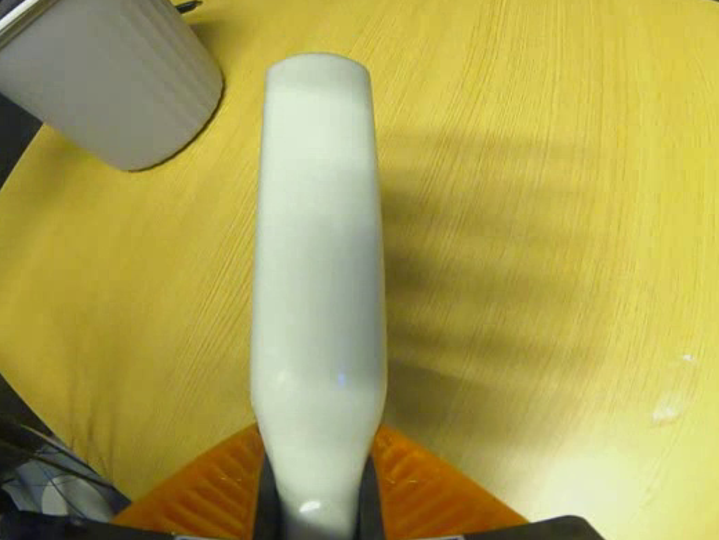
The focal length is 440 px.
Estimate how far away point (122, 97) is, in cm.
35.5
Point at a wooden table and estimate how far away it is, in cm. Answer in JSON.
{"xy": [596, 210], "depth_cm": 26.0}
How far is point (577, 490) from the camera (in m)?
0.192
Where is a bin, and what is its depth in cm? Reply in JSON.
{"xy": [94, 61], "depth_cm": 31.0}
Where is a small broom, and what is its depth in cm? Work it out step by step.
Location: (316, 239)
Edge pixels: (250, 389), (386, 386)
Size in the image = √((386 − 250)² + (389 − 386)²) = 136 px
Actual size ≈ 3.2 cm
Depth = focal length × actual size ÷ size in the image = 440 × 3.2 ÷ 136 = 10.4 cm
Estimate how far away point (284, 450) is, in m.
0.096
